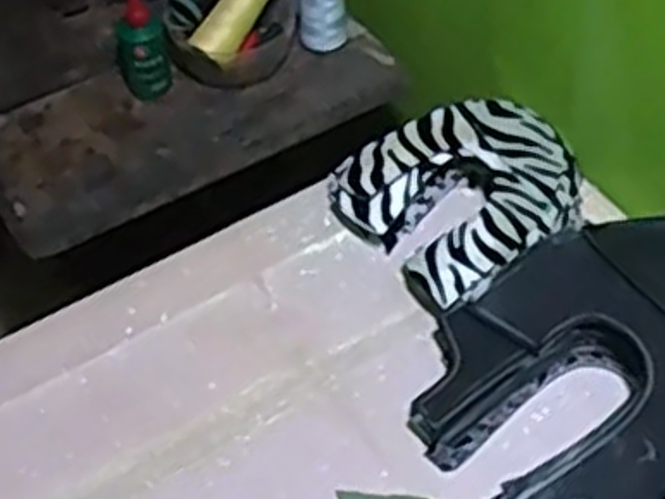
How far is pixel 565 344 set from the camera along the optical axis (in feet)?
2.549

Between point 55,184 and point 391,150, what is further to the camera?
point 55,184

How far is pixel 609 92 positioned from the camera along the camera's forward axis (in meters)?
0.868

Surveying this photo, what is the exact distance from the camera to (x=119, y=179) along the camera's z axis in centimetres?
97.1

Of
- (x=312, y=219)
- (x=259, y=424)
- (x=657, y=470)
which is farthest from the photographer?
(x=312, y=219)

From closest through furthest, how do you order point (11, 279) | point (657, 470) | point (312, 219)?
point (657, 470), point (312, 219), point (11, 279)

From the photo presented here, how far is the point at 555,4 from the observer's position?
2.847 feet

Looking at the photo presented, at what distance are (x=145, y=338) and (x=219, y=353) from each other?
58mm

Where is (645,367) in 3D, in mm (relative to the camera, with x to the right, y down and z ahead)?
(207, 77, 734)

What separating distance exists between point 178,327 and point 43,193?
0.227 meters

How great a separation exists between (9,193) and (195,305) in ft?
0.778

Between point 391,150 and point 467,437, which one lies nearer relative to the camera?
point 467,437

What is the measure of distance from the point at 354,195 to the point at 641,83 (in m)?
0.237

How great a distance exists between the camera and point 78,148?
991 millimetres

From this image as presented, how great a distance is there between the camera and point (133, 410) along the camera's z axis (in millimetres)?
802

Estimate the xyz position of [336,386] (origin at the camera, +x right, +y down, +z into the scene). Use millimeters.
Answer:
(3, 99, 807)

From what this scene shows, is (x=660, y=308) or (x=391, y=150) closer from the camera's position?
(x=660, y=308)

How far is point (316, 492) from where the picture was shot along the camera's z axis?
745 mm

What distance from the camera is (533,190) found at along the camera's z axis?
841 millimetres

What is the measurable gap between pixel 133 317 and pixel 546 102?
1.290 feet

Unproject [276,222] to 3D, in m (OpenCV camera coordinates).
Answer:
(-0.047, -0.023, 0.902)

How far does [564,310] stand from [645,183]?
17.3 centimetres

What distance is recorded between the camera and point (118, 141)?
3.284ft
